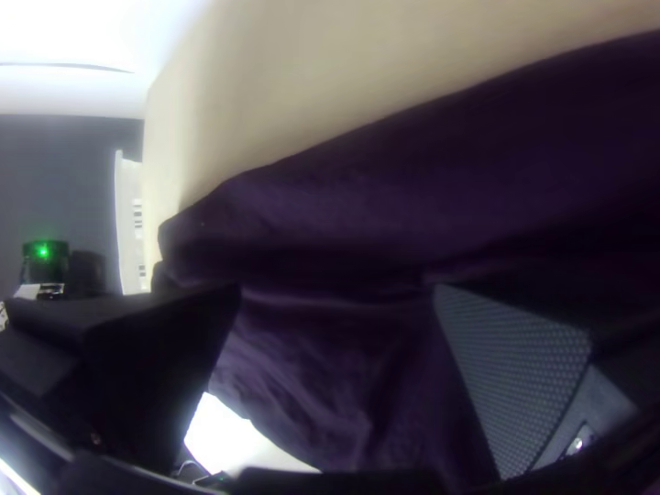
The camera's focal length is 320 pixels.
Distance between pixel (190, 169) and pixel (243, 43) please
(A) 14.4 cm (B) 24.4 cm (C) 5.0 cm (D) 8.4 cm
A
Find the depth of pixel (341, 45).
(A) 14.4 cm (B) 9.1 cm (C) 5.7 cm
A
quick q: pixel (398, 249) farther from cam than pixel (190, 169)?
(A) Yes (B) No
B
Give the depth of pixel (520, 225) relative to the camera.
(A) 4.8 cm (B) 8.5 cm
B
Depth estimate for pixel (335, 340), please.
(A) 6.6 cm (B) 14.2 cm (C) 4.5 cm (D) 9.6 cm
B
